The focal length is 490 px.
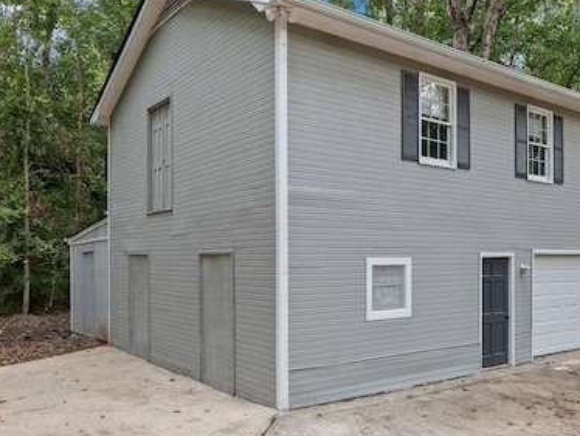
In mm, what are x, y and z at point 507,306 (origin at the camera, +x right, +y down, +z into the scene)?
(3777, 1533, 8054)

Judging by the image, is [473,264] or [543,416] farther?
[473,264]

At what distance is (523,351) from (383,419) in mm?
4069

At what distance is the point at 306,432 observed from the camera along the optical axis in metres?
5.13

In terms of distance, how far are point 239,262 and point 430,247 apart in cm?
281

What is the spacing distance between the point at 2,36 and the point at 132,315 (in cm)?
1061

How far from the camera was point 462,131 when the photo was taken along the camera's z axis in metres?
7.64

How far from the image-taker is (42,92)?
1590cm

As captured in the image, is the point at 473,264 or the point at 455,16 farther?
the point at 455,16

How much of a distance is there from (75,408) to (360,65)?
5.74 m

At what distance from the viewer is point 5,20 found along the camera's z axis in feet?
55.0

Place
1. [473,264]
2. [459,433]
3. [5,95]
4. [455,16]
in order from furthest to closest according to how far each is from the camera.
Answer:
[5,95] → [455,16] → [473,264] → [459,433]

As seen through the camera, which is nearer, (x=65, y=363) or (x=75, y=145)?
(x=65, y=363)

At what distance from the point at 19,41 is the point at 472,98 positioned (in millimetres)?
13979

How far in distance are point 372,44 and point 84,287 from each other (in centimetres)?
918

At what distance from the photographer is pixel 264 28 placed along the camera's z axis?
6.43 m

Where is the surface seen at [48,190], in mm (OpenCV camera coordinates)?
(-7347, -786, 16213)

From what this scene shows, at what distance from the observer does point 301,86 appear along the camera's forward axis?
6219 mm

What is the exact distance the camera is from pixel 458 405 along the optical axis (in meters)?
5.95

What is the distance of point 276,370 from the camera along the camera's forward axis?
5826mm

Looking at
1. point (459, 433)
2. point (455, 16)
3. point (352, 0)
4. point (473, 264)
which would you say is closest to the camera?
point (459, 433)

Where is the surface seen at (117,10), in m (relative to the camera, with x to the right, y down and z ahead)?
(-5.01, -6.08, 15.74)

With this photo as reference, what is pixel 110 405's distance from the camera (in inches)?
254
